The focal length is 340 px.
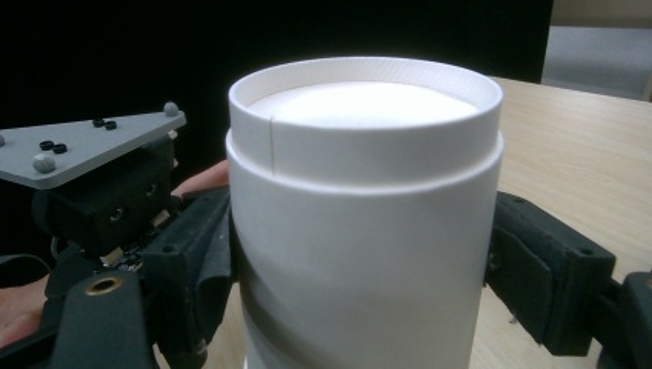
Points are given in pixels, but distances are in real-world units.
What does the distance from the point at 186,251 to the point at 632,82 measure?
76.42 inches

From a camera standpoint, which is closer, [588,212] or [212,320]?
[212,320]

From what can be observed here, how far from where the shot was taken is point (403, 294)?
2.55 inches

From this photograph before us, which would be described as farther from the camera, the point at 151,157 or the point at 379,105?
the point at 151,157

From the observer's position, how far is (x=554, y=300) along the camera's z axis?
0.227 ft

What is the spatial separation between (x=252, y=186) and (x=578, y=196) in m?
0.342

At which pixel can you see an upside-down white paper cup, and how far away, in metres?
(362, 229), 0.058 metres

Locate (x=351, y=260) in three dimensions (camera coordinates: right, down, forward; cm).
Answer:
(0.5, 1.4, 6.1)

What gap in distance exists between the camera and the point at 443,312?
0.071 meters

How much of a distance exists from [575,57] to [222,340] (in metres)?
1.900

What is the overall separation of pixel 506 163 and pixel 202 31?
0.589 meters

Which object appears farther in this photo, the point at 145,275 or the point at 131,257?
the point at 131,257

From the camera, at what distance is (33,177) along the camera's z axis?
112 mm

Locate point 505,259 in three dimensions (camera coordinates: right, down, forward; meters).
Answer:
(0.044, 0.018, 0.082)

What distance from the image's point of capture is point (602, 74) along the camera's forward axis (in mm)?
1463

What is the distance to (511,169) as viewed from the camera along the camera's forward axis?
0.358m

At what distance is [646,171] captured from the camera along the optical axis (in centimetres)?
30.6

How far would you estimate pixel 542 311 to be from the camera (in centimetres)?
7.2
